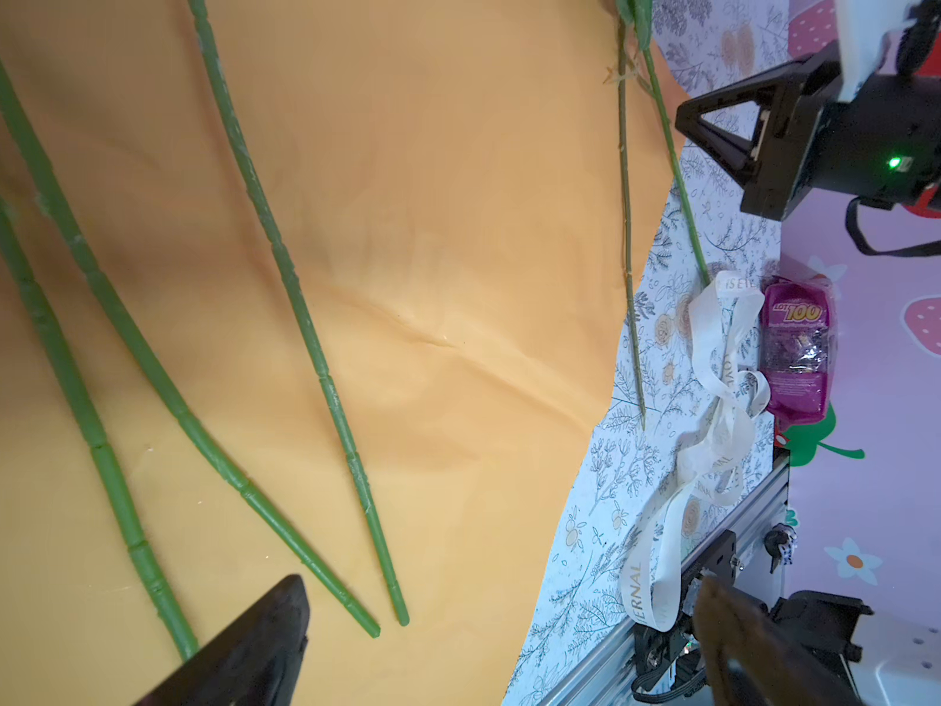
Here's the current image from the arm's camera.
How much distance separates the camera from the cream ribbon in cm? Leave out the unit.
41.9

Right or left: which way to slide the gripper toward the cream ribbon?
right

